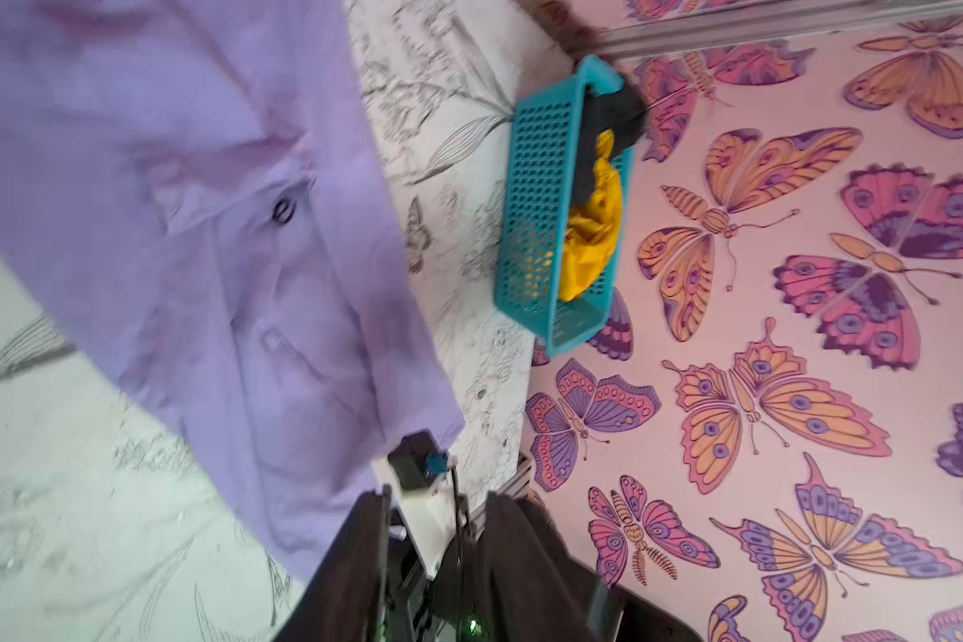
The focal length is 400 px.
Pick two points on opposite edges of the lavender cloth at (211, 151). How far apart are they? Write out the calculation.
True size ≈ 26.8 cm
Endpoints: (41, 304), (346, 31)
Apparent size = √((346 - 41)² + (304 - 31)²) = 409 px
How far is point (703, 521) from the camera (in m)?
0.638
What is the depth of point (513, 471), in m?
0.764
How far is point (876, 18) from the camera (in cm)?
48.2
